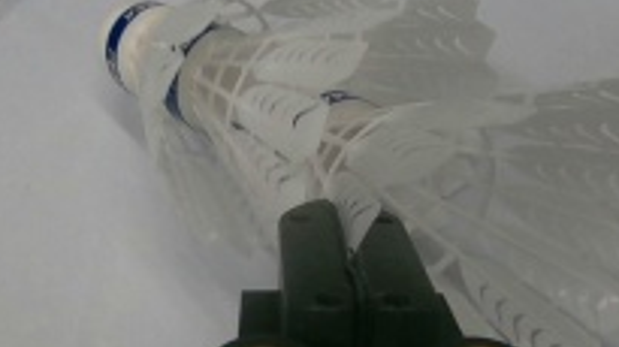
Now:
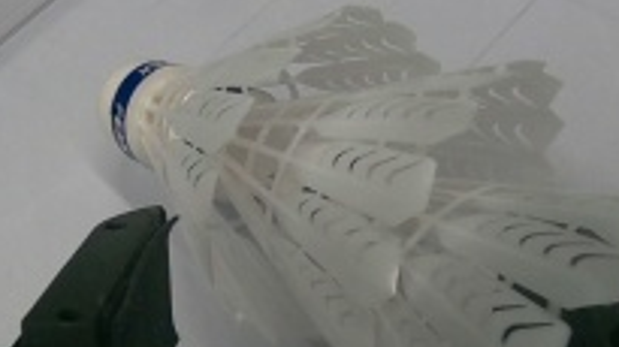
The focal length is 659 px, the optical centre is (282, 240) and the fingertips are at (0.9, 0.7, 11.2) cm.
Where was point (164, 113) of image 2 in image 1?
[141, 58]
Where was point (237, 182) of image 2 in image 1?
[205, 116]
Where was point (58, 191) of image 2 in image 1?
[68, 116]
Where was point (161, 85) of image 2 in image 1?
[141, 31]
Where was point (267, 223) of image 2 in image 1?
[227, 155]
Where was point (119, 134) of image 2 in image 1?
[113, 71]
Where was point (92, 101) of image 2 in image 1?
[93, 35]
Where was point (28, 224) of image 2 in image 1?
[42, 146]
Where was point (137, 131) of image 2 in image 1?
[127, 71]
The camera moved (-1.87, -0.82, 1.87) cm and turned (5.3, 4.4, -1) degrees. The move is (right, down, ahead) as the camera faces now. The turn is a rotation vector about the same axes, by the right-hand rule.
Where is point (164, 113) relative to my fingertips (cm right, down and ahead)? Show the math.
Same point in image 1: (141, 58)
Lens distortion: small
Without the rotation = (141, 58) rotated by (-5.3, -4.4, 1) degrees = (93, 116)
Disparity in x = 93 − 164 = -71 px
Pixels from centre = 93 − 282 = -189 px
Depth = (focal length × move right − pixels from centre × move ahead) ÷ disparity = (659 × (-1.87) − (-189) × 1.87) ÷ (-71) = (-1232.33 − (-353.43)) ÷ (-71) = -878.9 ÷ (-71) = 12.4 cm
Right of the camera = (x − centre x) × depth ÷ focal length = (164 − 282) × 12.4 ÷ 659 = -2.2 cm
Down from the camera = (y − centre y) × depth ÷ focal length = (113 − 240) × 12.4 ÷ 659 = -2.4 cm
From the fingertips = (right, down, depth) − fingertips = (-2.2, -2.4, 12.4) − (0.9, 0.7, 11.2) = (-3.1, -3.1, 1.2) cm
Would closing now pinch that exact spot? no
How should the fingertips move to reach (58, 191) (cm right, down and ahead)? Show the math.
Same point in image 1: (68, 116)
Lens distortion: small
Without the rotation = (68, 116) rotated by (-5.3, -4.4, 1) degrees = (16, 171)
Disparity in x = 16 − 58 = -42 px
Pixels from centre = 16 − 282 = -266 px
Depth = (focal length × move right − pixels from centre × move ahead) ÷ disparity = (659 × (-1.87) − (-266) × 1.87) ÷ (-42) = (-1232.33 − (-497.42)) ÷ (-42) = -734.91 ÷ (-42) = 17.5 cm
Right of the camera = (x − centre x) × depth ÷ focal length = (58 − 282) × 17.5 ÷ 659 = -5.9 cm
Down from the camera = (y − centre y) × depth ÷ focal length = (191 − 240) × 17.5 ÷ 659 = -1.3 cm
From the fingertips = (right, down, depth) − fingertips = (-5.9, -1.3, 17.5) − (0.9, 0.7, 11.2) = (-6.8, -2.0, 6.3) cm
Would closing now pinch that exact spot? no
